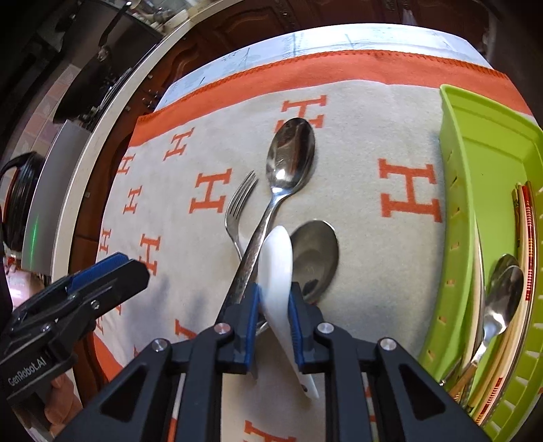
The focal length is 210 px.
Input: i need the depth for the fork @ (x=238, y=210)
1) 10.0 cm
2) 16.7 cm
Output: 2
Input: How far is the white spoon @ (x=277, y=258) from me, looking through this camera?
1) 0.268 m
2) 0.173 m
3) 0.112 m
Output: 3
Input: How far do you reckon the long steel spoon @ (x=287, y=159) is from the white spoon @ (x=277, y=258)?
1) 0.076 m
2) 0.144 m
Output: 1
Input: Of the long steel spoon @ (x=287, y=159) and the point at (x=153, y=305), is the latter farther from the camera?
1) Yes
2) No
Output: 1
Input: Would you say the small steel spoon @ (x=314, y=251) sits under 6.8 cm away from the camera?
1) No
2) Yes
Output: 1
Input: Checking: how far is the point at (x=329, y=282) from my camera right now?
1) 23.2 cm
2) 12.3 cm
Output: 2
